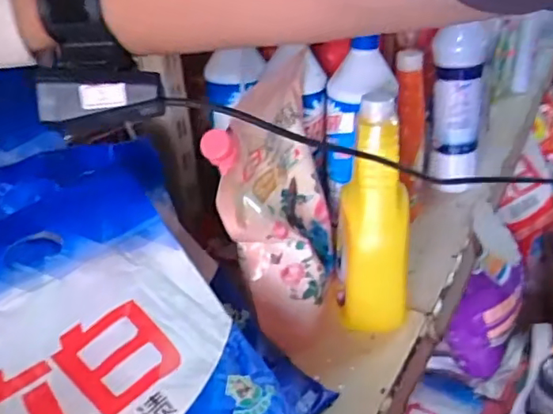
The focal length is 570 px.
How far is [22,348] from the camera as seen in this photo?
1.191ft

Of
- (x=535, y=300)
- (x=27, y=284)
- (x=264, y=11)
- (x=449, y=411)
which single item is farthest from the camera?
(x=535, y=300)

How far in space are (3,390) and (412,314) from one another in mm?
391

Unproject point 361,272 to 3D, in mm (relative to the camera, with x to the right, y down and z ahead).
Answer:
(80, 61, 530)

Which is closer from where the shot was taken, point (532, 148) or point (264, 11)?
point (264, 11)

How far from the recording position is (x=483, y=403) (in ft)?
3.110

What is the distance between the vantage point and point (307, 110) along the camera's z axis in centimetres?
61.3

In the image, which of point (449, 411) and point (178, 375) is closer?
point (178, 375)

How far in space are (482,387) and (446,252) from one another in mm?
411

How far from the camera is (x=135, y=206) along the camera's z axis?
45.9 centimetres

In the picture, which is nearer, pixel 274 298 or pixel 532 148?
pixel 274 298

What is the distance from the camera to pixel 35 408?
344mm

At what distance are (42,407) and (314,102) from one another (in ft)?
1.308

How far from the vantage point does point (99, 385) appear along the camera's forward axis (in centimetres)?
35.8

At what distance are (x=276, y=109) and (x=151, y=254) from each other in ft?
0.660

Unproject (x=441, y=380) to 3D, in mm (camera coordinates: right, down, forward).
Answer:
(295, 310, 1005)

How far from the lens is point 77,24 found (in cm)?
31.9

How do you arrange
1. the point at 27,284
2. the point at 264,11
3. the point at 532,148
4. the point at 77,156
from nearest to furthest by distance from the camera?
1. the point at 264,11
2. the point at 27,284
3. the point at 77,156
4. the point at 532,148

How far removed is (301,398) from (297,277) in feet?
0.359

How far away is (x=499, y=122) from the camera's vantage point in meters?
0.991

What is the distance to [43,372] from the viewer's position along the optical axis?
1.180 feet

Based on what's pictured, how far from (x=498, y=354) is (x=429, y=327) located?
19.65 inches

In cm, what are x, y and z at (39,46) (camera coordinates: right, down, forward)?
(-13.6, -9.2, 33.4)
